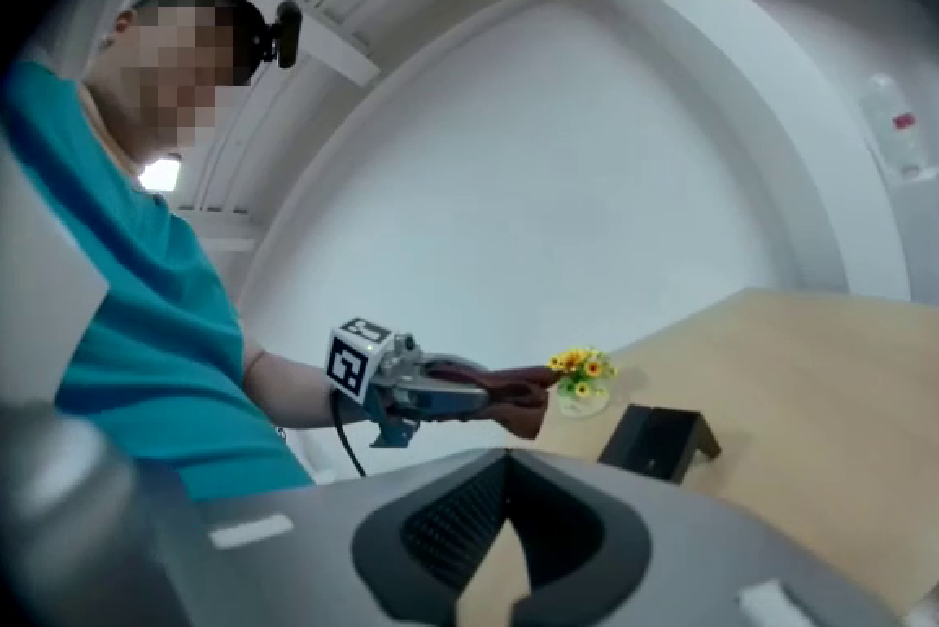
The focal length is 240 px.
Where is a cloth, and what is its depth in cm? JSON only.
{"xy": [516, 393], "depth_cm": 27.1}
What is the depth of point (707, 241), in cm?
73.4
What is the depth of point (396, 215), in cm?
108.9
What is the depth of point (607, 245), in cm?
85.2
